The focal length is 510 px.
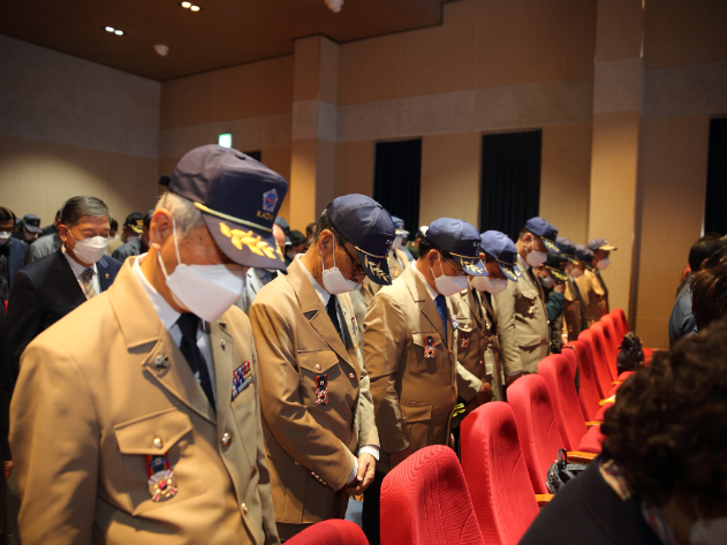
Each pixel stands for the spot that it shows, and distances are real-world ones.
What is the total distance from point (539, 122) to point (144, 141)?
8.84 m

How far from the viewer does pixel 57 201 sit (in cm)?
1029

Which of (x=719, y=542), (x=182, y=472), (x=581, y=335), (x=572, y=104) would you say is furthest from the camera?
(x=572, y=104)

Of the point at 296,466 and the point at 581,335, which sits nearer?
the point at 296,466

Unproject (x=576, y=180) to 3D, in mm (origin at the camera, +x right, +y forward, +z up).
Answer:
(3279, 7866, 1418)

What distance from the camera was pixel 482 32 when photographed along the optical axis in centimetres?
836

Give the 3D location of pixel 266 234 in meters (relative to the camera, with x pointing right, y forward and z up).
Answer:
(-0.22, 1.14, 0.09)

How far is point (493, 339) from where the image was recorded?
141 inches

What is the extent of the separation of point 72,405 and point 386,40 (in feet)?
30.8

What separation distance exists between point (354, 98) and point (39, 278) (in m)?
7.97

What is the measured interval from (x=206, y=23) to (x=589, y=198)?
695cm

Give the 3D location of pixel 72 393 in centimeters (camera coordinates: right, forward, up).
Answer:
(-55, 94, -23)

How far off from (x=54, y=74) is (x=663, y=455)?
40.5 ft

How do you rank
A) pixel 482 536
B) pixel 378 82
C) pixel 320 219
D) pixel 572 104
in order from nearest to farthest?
1. pixel 482 536
2. pixel 320 219
3. pixel 572 104
4. pixel 378 82

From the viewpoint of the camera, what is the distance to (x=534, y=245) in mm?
4609

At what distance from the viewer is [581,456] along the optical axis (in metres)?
2.42

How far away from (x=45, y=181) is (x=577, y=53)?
32.9 feet

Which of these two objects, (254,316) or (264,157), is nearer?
(254,316)

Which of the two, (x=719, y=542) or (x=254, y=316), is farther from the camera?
(x=254, y=316)

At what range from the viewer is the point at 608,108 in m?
7.07

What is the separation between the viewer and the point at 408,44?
9.00m

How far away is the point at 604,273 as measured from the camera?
7.18 metres

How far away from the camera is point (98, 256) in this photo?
106 inches
